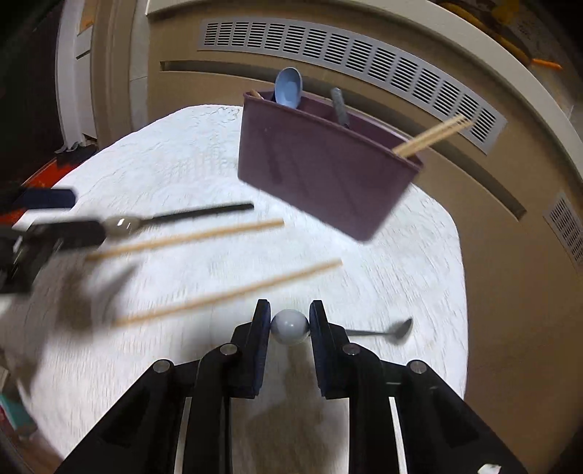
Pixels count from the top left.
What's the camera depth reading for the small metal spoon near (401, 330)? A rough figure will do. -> 0.18 metres
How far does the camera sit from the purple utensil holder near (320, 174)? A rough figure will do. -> 0.21 metres
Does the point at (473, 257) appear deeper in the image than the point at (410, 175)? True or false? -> true
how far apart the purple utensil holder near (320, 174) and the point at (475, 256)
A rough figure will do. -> 0.42 metres
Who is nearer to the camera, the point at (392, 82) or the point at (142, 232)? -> the point at (142, 232)
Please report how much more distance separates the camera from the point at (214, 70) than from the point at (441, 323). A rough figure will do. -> 0.16 metres
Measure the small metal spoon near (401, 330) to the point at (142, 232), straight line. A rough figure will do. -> 0.27 metres
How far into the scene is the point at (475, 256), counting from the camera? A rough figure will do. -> 0.37 metres
